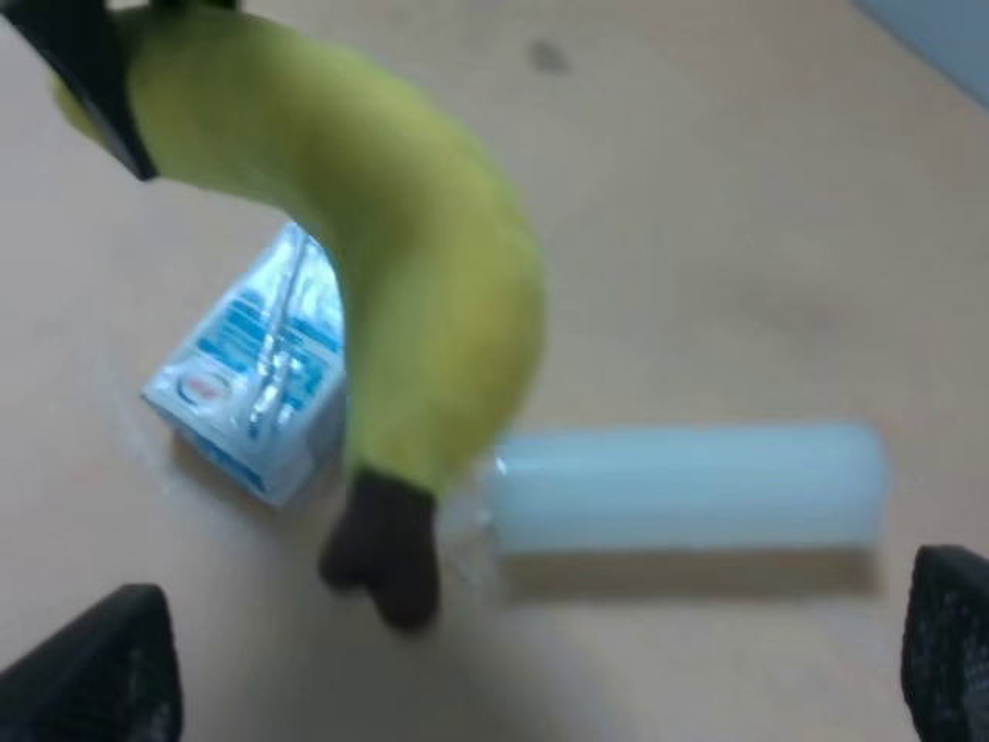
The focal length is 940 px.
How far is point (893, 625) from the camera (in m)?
0.380
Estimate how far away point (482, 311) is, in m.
0.195
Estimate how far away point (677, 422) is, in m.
0.416
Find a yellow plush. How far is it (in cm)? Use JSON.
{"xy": [249, 108], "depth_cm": 22.5}
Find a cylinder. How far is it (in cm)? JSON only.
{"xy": [801, 486], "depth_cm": 35.6}
